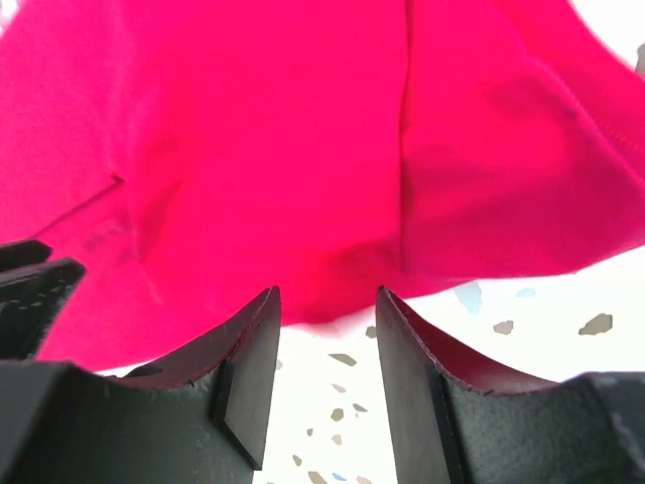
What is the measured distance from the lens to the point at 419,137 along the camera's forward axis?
169 millimetres

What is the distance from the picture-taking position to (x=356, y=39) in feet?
0.52

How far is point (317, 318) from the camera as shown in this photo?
23.2 centimetres

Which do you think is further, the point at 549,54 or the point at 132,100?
the point at 132,100

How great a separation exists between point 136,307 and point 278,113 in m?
0.20

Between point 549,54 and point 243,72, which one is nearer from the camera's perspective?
point 549,54

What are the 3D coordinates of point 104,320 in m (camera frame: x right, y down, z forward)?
(-0.183, 0.058, 0.318)

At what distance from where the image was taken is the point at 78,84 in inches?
9.11

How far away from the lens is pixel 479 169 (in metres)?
0.16

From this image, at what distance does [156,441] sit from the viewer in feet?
0.17

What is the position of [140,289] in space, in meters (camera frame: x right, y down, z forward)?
(-0.138, 0.030, 0.286)

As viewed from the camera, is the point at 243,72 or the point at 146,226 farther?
the point at 146,226

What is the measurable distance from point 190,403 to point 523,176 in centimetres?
14.8

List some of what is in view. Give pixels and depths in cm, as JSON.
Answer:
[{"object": "red hem", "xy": [348, 293], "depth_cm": 21.5}]

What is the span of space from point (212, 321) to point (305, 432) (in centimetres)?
10.3

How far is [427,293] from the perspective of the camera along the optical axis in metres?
0.20

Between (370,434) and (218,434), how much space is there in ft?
0.69

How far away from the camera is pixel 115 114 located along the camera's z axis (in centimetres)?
22.5
